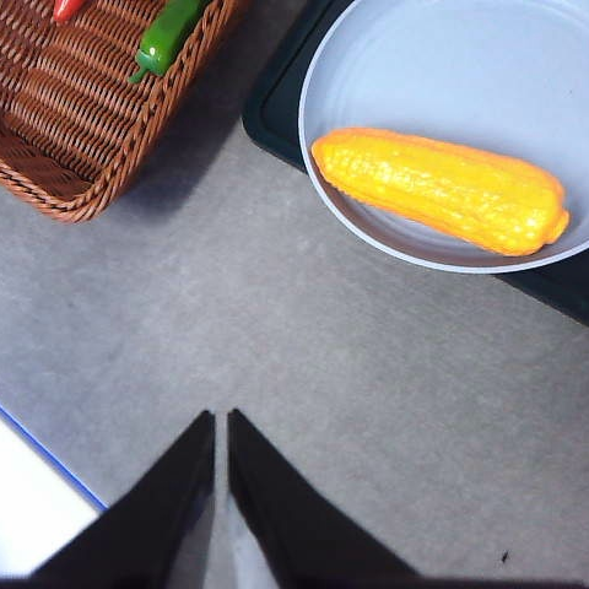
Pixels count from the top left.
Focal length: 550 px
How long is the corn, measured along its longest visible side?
14 centimetres

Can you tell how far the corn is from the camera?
28 centimetres

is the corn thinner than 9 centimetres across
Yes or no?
Yes

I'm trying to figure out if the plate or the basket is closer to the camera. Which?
The plate

